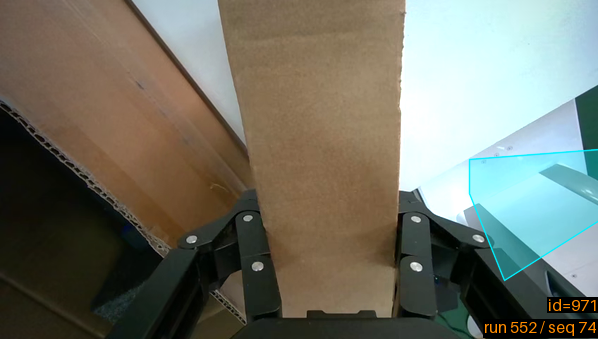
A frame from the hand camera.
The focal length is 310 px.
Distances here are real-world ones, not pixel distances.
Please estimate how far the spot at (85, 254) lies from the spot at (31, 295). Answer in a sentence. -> A string stretched from the spot at (85, 254) to the spot at (31, 295) would measure 0.075 meters.
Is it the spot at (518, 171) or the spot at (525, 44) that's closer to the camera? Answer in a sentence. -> Of the two, the spot at (518, 171) and the spot at (525, 44), the one nearest the camera is the spot at (525, 44).
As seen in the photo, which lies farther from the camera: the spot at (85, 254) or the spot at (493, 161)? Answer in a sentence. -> Between the spot at (85, 254) and the spot at (493, 161), the more distant from the lens is the spot at (493, 161).
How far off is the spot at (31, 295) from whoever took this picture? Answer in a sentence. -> From where the picture was taken, the spot at (31, 295) is about 0.352 meters away.
